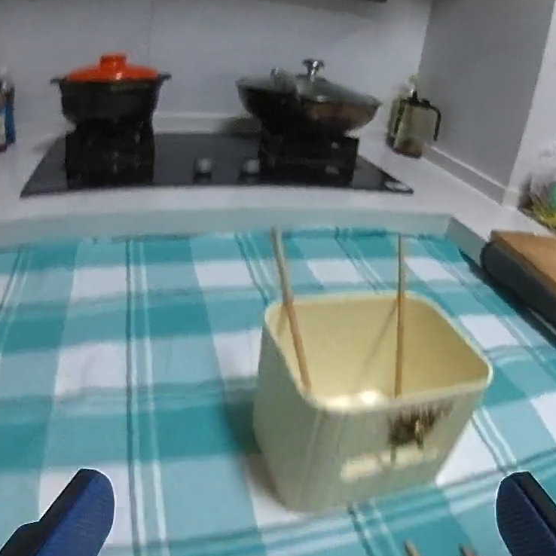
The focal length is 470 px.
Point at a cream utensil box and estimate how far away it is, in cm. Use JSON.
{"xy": [341, 444], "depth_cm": 30.7}
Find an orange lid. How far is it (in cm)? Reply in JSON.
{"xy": [111, 70], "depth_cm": 72.4}
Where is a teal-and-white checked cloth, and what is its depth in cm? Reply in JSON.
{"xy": [115, 358], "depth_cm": 46.9}
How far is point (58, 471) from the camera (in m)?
0.34
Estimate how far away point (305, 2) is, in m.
0.99
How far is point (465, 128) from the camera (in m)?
1.07
